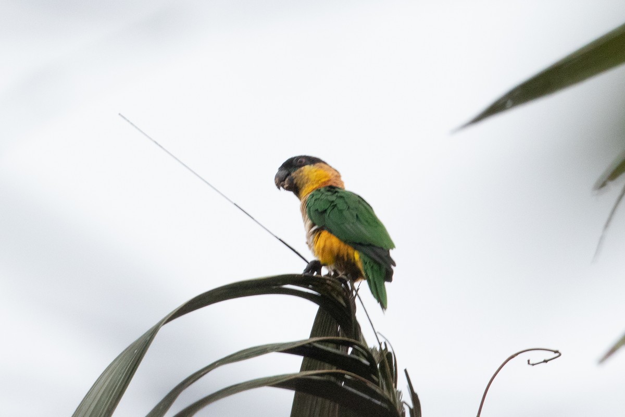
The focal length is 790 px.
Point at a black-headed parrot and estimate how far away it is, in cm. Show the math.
Pixel: (339, 225)
Edge pixels: (290, 159), (387, 304)
Size in the image = sqrt((387 - 290)^2 + (304 - 159)^2) = 174 px
Real size: about 22.0 cm
Distance = focal length * real size / size in the image = 790 * 22.0 / 174 = 99.9 cm
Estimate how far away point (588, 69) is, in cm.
44.4
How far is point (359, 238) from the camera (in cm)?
95.5
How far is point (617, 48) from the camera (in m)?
0.446
